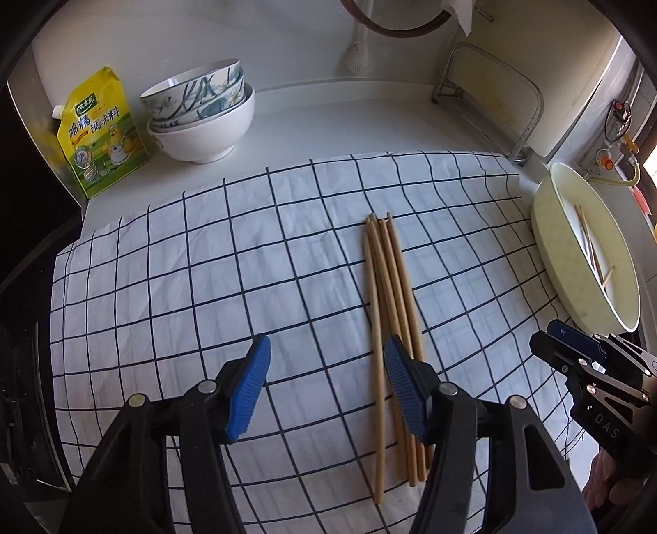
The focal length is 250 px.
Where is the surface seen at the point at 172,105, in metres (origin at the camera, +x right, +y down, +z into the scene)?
(-0.136, -0.149, 0.151)

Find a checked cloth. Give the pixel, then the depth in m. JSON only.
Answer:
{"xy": [255, 263], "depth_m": 0.199}

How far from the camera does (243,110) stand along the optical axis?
7.99 inches

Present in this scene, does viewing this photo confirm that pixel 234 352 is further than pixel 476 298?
No

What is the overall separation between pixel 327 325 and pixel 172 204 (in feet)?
0.613

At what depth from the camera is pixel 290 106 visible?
1.024ft

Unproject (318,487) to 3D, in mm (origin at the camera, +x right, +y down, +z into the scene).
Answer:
(-6, 149, 130)

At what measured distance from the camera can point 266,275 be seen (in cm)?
19.6

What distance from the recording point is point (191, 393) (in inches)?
2.70

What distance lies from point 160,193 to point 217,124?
0.358 feet

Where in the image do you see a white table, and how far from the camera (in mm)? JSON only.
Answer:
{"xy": [370, 123], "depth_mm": 308}

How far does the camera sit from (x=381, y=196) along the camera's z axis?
0.783 feet

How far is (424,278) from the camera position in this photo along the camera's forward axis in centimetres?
20.6

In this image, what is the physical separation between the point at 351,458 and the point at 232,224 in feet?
0.694

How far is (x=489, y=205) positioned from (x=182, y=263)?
0.340 meters

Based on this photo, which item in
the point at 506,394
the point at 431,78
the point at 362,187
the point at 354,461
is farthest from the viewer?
the point at 431,78

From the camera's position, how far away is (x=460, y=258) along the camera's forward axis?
0.714 feet

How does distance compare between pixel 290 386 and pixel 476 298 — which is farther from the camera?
pixel 476 298

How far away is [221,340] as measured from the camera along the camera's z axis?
0.171 m
